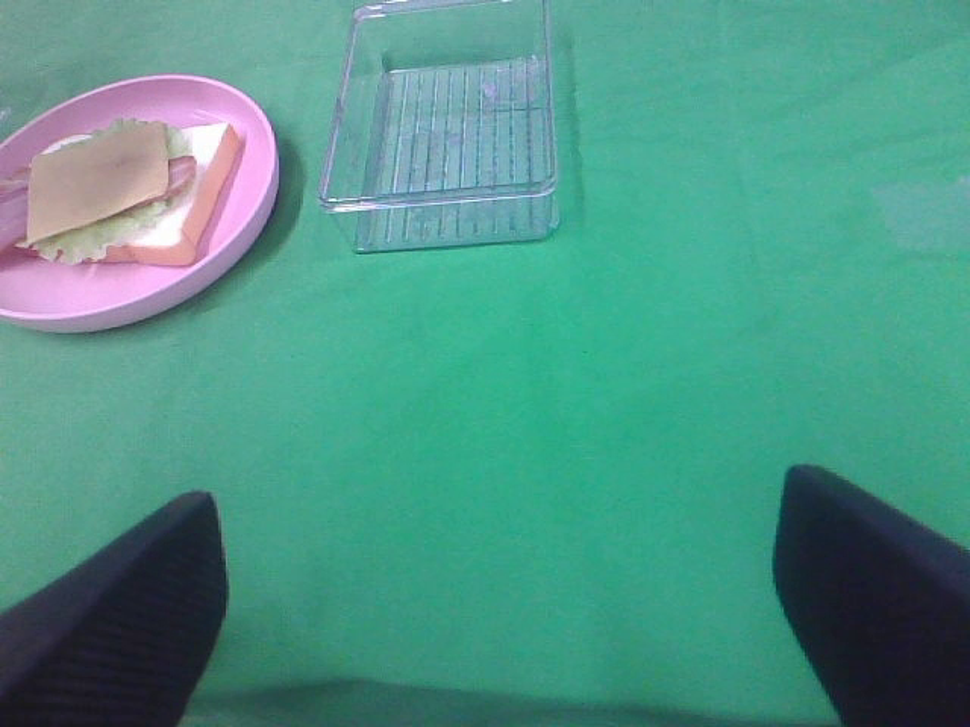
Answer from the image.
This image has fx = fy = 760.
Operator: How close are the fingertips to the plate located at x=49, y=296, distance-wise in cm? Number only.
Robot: 41.7
